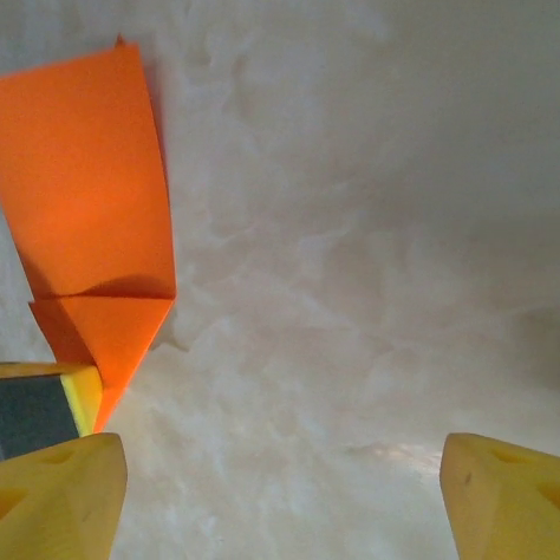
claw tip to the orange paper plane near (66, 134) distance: 0.182 m
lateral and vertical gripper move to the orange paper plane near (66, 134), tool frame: left 0.097 m / up 0.042 m
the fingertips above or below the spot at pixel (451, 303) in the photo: below
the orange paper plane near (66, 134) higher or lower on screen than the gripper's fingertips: higher
